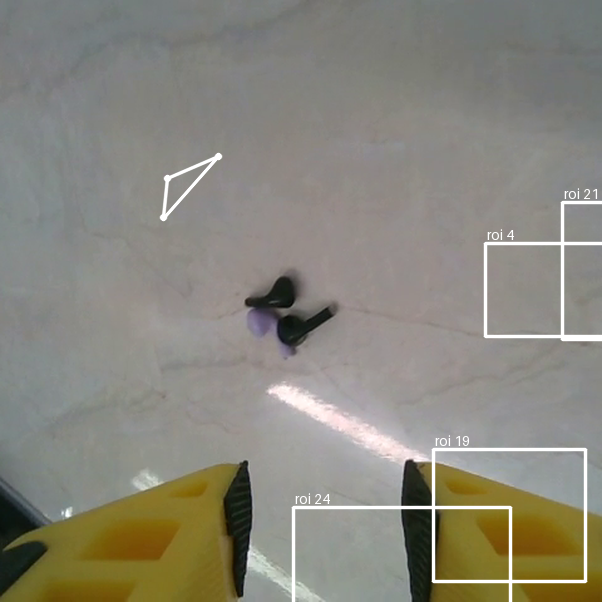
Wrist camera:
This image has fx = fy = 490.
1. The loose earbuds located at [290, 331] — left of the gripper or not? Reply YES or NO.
YES
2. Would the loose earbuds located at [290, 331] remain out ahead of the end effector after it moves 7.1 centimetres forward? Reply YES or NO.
YES
